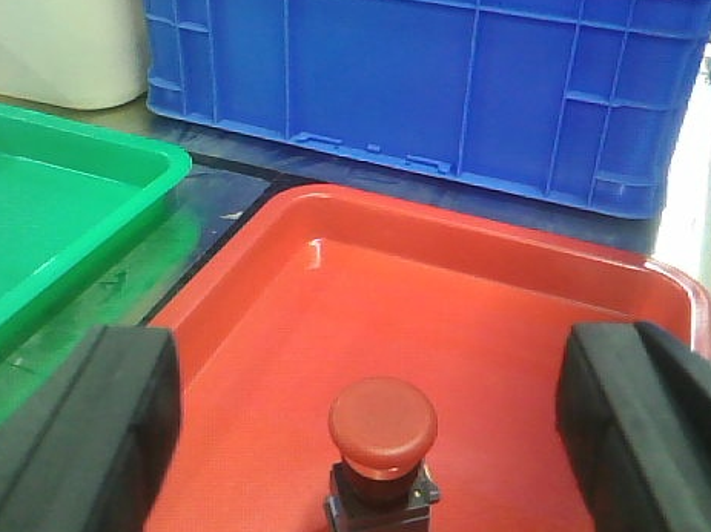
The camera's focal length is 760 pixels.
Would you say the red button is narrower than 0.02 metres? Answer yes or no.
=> No
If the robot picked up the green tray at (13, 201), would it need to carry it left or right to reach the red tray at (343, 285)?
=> Right
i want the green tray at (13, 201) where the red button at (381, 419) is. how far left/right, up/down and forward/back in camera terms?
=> Right: 0.246 metres, down: 0.069 metres, back: 0.251 metres
